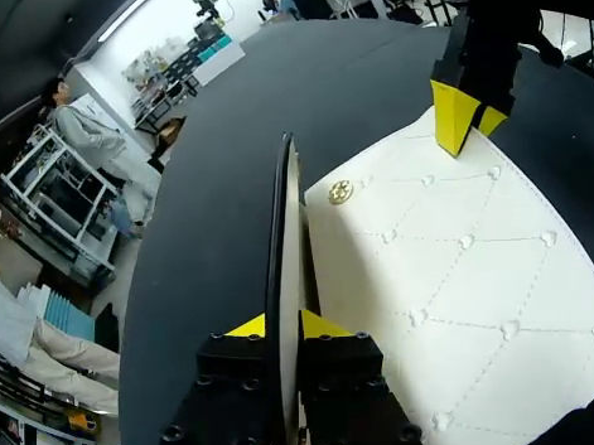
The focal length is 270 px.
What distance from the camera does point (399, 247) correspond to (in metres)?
0.14

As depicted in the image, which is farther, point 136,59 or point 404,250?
point 136,59

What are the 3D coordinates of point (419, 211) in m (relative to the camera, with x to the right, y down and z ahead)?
(0.069, -0.006, 0.139)

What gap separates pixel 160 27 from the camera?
368.3 cm

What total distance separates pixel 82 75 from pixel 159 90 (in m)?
1.84

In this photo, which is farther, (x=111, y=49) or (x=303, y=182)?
(x=111, y=49)

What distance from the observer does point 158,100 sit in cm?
440.3

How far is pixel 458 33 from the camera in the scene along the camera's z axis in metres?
0.10

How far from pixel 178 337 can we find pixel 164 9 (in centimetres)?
583.9

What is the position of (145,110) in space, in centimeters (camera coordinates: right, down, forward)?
(-306.9, -228.2, 446.3)

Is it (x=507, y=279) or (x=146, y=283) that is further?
(x=146, y=283)

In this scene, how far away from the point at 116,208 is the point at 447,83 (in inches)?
143.05

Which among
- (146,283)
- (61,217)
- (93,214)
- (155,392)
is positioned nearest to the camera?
(155,392)

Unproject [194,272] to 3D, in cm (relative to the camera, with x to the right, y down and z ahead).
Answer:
(-12.3, 6.1, 30.3)

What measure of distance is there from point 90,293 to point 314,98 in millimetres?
3713

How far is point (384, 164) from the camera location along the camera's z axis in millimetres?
172

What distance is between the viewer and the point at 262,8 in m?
3.85

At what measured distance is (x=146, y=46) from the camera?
385.3 cm

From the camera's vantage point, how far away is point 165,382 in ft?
0.72

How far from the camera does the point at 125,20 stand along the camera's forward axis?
3318mm

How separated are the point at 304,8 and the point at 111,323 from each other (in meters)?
4.83

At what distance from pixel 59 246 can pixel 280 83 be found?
309.8cm

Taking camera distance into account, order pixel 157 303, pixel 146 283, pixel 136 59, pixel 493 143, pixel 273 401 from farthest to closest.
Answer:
pixel 136 59, pixel 146 283, pixel 157 303, pixel 493 143, pixel 273 401
